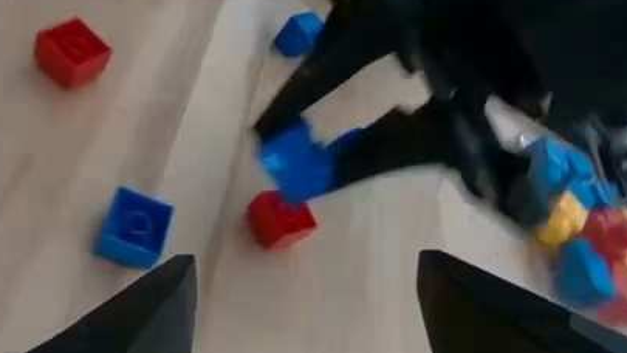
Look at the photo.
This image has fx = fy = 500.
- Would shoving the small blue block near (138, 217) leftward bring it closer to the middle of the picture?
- No
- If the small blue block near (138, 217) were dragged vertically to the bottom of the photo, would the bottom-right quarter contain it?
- No
